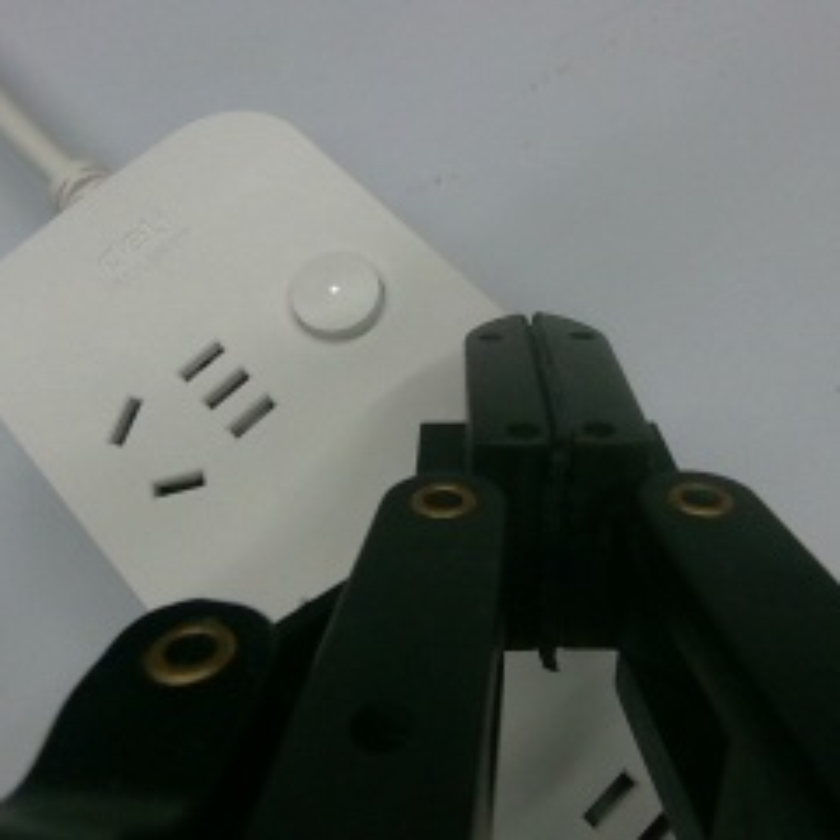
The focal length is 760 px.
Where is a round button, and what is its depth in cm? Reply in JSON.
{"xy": [337, 285], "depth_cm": 11.9}
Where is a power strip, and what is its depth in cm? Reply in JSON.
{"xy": [215, 330], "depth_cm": 11.9}
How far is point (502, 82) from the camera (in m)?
0.173
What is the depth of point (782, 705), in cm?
5.1
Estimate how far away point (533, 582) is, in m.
0.085
